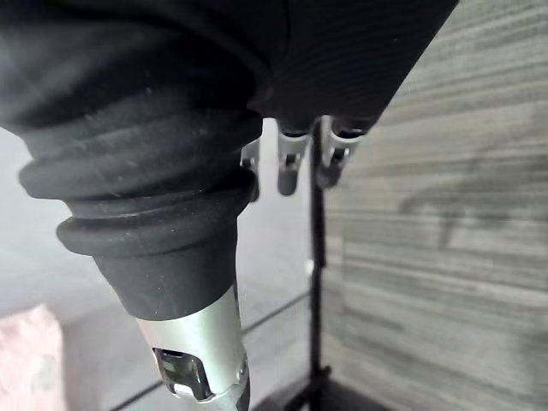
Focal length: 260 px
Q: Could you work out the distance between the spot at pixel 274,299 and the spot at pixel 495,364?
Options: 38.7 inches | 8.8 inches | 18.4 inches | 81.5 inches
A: 18.4 inches
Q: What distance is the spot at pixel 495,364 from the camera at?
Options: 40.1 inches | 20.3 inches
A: 20.3 inches
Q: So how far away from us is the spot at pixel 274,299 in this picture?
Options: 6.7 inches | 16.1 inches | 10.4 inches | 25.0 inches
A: 25.0 inches
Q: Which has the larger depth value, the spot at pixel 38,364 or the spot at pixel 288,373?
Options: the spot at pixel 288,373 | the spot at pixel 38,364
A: the spot at pixel 288,373
